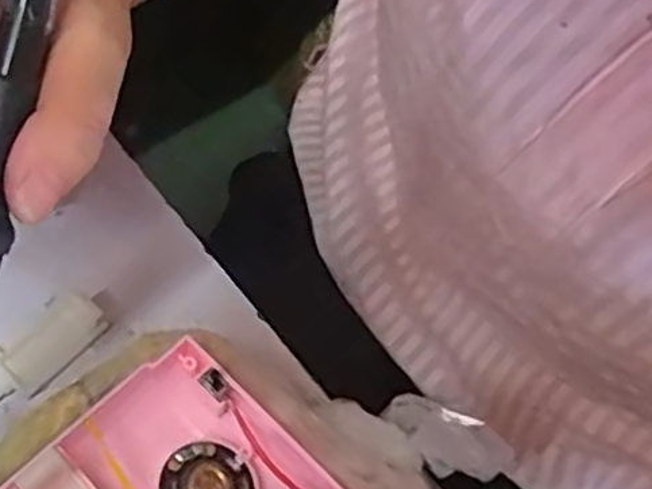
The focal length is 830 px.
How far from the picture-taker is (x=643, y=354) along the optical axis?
27.3 cm

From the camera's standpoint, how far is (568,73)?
24.9 centimetres

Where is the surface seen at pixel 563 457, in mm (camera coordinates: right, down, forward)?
(83, 80, 350)

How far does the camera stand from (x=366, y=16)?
369 mm

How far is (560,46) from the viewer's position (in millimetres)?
248

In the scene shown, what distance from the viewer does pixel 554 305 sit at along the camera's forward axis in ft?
0.95

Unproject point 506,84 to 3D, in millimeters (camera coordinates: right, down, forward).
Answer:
(47, -45, 256)

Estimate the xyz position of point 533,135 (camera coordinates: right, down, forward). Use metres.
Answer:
(0.054, -0.031, 0.258)

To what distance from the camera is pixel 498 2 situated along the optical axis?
0.25 metres

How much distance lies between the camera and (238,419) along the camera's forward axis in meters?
0.26

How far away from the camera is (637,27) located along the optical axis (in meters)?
0.24

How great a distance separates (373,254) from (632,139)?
0.13 metres

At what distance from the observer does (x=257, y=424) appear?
0.862 feet
